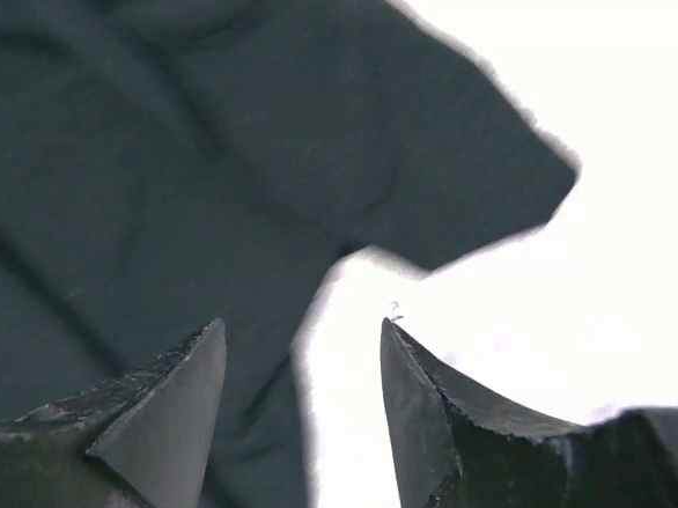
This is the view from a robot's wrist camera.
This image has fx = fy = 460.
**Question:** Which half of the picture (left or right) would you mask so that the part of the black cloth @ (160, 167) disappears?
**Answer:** left

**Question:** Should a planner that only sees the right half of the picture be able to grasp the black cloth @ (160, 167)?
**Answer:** no

